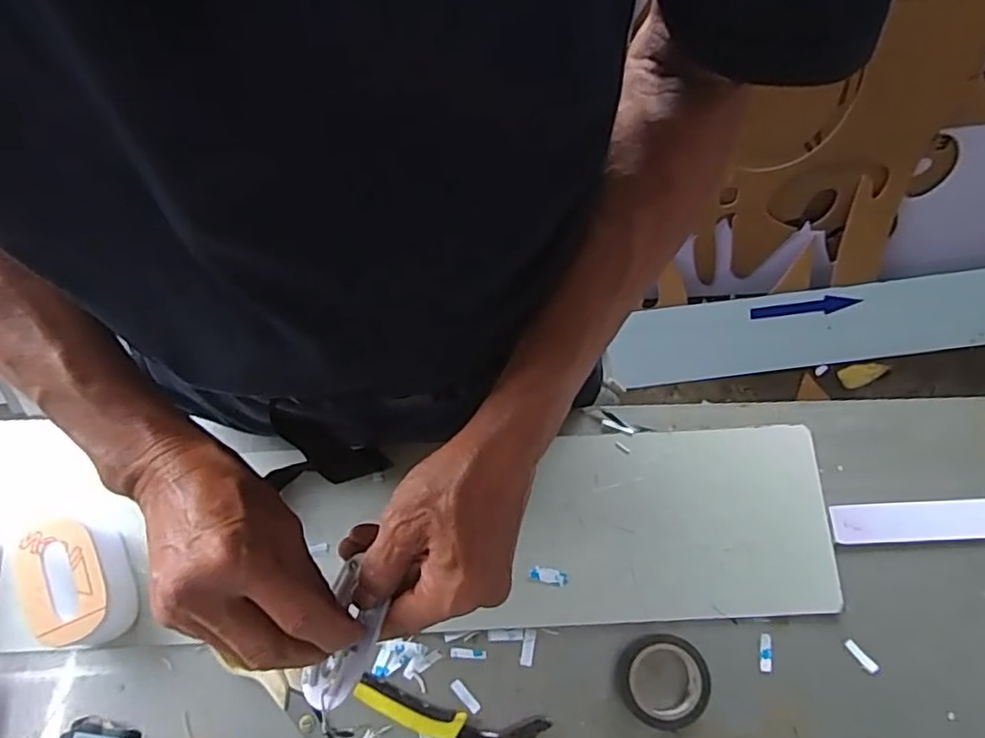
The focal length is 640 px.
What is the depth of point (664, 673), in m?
0.422
